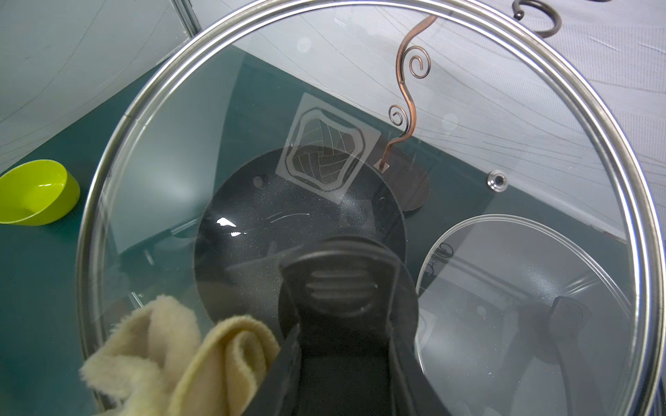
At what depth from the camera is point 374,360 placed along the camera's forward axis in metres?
0.08

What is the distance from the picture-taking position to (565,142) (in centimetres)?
39.6

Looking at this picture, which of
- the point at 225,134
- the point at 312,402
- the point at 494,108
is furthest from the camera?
the point at 225,134

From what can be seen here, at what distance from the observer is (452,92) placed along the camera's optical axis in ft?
1.48

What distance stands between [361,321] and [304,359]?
0.02 metres

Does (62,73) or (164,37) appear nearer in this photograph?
(62,73)

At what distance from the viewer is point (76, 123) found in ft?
1.77

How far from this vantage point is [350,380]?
7.4 centimetres

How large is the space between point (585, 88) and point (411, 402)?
196 mm

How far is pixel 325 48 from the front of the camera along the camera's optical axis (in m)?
0.54

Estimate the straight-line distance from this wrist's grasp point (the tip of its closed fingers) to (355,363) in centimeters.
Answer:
1.9

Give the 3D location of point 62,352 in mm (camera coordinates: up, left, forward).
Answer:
(-207, 416, 353)

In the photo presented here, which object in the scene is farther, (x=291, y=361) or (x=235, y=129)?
(x=235, y=129)

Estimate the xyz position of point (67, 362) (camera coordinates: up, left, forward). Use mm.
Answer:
(-218, 402, 347)

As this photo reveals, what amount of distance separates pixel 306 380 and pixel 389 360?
0.093 feet

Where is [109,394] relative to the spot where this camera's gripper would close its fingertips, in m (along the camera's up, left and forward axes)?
(-0.021, 0.094, 0.000)

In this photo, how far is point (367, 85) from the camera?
54.5 centimetres

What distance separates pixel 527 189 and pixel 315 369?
58.8 centimetres

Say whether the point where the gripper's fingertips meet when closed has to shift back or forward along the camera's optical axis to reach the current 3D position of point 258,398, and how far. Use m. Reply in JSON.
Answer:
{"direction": "back", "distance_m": 0.033}

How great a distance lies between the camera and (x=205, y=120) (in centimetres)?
55.2

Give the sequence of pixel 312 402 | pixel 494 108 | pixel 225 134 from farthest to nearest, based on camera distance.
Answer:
pixel 225 134
pixel 494 108
pixel 312 402

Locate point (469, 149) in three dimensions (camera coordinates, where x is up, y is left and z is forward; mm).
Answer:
(113, -286, 505)

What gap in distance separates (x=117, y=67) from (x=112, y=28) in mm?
75

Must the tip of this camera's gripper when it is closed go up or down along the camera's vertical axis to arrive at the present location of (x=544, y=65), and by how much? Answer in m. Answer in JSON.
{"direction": "up", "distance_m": 0.135}

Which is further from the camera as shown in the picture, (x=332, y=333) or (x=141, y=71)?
(x=141, y=71)

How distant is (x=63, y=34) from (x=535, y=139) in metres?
0.94

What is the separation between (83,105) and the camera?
538mm
